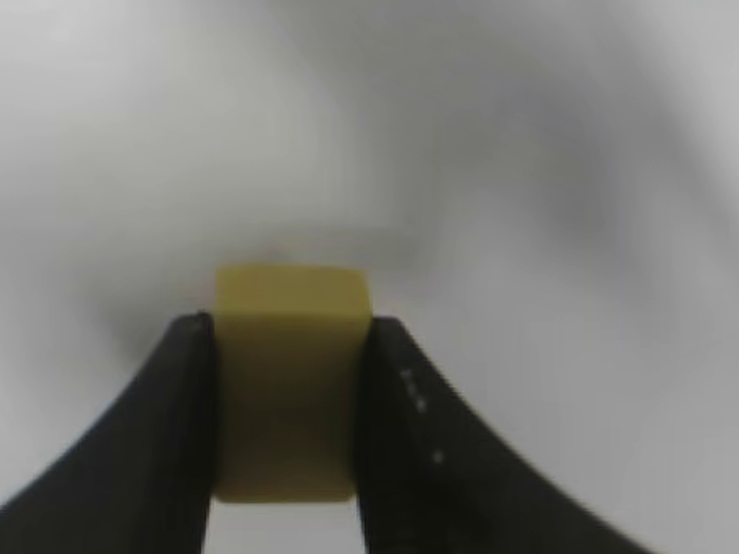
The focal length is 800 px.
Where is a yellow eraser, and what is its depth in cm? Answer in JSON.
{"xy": [291, 326], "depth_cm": 9.7}
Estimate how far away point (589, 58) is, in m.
0.137
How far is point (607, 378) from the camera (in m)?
0.158
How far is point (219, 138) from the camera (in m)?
0.138
